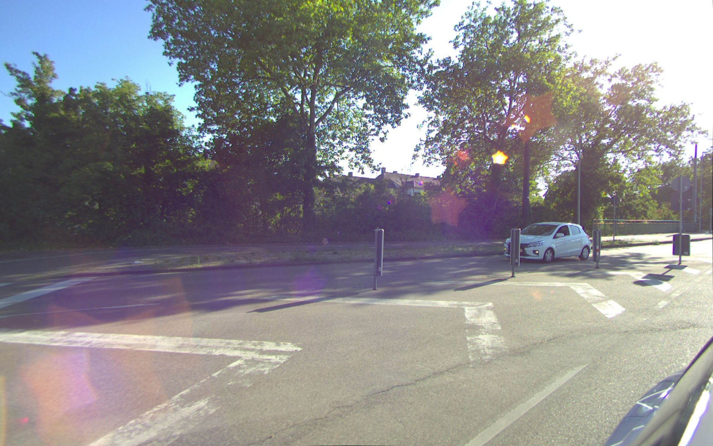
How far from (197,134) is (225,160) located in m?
2.35

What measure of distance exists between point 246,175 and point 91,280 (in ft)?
32.8

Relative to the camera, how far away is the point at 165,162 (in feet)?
68.4

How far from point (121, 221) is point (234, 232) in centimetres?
506

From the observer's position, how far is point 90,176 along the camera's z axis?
1557 centimetres

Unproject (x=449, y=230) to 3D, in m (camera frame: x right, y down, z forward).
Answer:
(6.16, 0.73, 23.26)

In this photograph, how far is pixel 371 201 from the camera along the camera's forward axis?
2067 centimetres

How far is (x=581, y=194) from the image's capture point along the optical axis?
30929 millimetres

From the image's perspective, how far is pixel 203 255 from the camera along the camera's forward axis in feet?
41.9

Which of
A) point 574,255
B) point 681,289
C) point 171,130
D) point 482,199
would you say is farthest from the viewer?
point 482,199

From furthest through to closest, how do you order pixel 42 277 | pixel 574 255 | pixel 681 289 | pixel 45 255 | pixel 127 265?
pixel 574 255 > pixel 45 255 > pixel 127 265 > pixel 42 277 > pixel 681 289

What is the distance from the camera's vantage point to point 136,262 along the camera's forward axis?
11.3 meters

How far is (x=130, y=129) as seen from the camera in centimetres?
1774

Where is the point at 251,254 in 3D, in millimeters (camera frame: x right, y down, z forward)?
(-3642, 1258, 13469)

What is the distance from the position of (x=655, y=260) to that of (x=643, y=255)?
166 cm

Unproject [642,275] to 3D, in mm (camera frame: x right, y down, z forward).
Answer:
(7802, 1476, 9875)

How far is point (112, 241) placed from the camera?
52.5 feet

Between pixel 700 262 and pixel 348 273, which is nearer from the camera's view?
pixel 348 273

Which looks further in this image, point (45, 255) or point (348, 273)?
point (45, 255)

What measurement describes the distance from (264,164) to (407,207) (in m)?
8.59

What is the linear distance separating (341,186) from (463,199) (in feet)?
29.1

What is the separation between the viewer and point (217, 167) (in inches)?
798

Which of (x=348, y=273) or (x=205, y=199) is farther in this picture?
(x=205, y=199)
